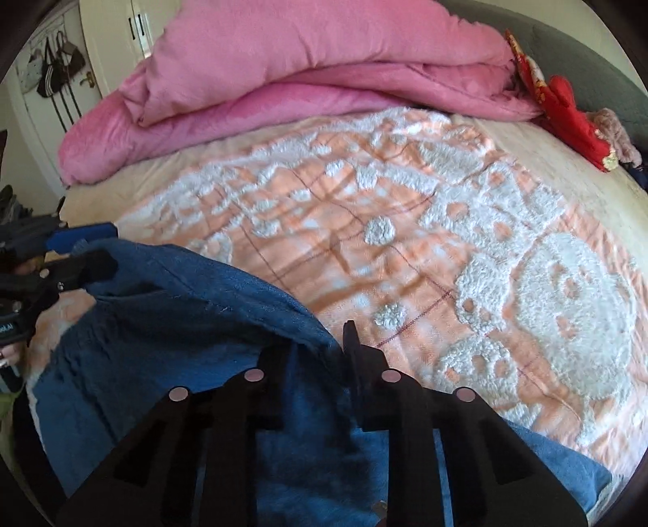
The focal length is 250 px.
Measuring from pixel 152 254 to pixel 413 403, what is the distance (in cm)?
12.2

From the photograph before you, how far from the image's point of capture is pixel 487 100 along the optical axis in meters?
0.357

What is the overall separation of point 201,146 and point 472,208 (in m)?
0.391

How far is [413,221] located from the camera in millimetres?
183

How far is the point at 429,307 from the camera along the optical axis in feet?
0.469

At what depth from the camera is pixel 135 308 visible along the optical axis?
11.3 centimetres

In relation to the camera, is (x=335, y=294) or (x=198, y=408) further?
(x=335, y=294)

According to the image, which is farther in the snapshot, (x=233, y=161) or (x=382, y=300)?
(x=233, y=161)

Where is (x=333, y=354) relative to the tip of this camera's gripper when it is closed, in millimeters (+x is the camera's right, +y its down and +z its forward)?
(4, 3, -23)

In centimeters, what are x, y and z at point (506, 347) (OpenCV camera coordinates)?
(11.8, 5.1, 12.1)

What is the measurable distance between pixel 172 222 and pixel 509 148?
515 millimetres

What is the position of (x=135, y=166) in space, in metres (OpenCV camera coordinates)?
(-0.362, -0.193, 0.353)

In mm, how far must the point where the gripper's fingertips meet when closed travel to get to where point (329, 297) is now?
30

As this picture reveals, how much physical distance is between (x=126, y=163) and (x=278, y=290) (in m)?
0.481

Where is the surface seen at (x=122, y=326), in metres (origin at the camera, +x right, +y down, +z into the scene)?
(-0.128, 0.039, 0.119)

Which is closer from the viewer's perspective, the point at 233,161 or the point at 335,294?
the point at 335,294

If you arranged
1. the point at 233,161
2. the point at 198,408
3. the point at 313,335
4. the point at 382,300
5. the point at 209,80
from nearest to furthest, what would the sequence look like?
the point at 198,408 < the point at 313,335 < the point at 382,300 < the point at 209,80 < the point at 233,161

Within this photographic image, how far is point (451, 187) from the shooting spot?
205 millimetres

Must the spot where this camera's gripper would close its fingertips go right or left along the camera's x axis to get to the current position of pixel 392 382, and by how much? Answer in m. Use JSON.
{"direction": "right", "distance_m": 0.022}

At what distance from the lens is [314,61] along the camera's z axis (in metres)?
0.230

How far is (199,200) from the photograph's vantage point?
0.232 m

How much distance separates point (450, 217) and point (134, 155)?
0.504 meters

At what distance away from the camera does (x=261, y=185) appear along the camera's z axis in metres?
0.225

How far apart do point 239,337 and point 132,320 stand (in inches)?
2.84

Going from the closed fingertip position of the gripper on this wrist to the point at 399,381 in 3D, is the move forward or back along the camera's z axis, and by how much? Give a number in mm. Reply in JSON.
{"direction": "back", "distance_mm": 55}

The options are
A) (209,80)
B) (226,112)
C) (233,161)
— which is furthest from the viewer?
(226,112)

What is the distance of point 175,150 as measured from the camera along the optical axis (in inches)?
13.57
